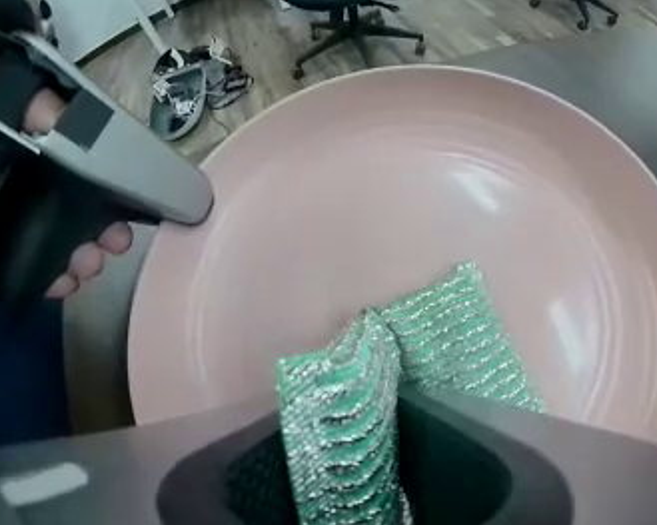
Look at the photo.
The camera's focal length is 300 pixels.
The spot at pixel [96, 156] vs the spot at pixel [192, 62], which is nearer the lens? The spot at pixel [96, 156] is closer to the camera.
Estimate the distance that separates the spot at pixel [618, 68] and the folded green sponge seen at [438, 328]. Estimated: 11.0 inches.
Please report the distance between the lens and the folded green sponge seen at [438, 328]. Close to 4.6 inches.
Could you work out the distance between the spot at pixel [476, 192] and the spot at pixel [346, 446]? Roughly 5.1 inches.
